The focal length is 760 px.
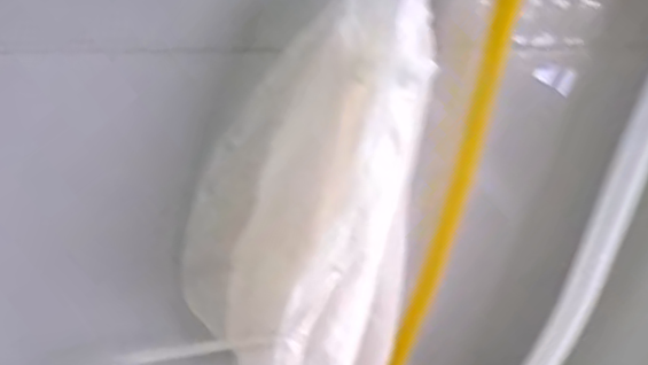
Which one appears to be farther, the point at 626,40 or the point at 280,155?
the point at 626,40

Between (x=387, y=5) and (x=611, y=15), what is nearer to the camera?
(x=387, y=5)

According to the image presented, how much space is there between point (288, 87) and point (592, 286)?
0.235 m

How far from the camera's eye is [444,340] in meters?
0.661

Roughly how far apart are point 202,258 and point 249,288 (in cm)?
3.8

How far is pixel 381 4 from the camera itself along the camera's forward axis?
1.300 feet

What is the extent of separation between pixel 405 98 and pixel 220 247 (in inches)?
6.56

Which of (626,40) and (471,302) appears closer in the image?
(626,40)

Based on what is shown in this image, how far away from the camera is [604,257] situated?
49.5 cm

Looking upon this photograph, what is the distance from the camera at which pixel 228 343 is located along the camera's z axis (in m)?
0.553

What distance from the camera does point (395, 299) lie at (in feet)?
1.833

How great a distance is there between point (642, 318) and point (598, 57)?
211 millimetres

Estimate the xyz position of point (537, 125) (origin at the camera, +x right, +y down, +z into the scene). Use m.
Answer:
(0.144, -0.039, 0.546)

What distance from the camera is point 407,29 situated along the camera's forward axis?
408mm

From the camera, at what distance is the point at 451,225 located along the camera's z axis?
20.62 inches

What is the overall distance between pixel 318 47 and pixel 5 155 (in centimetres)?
23.2

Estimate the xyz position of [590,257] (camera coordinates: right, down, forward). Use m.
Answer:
(0.163, 0.047, 0.499)

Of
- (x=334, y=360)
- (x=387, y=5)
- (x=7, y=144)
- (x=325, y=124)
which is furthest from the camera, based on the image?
(x=334, y=360)

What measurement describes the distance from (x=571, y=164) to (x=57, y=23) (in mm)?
362

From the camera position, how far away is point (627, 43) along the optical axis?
51.9 centimetres

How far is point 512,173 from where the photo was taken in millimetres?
565

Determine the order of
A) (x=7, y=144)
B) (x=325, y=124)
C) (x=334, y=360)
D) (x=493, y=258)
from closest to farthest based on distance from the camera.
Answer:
(x=325, y=124)
(x=7, y=144)
(x=334, y=360)
(x=493, y=258)

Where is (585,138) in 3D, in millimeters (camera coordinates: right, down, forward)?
(178, -31, 553)
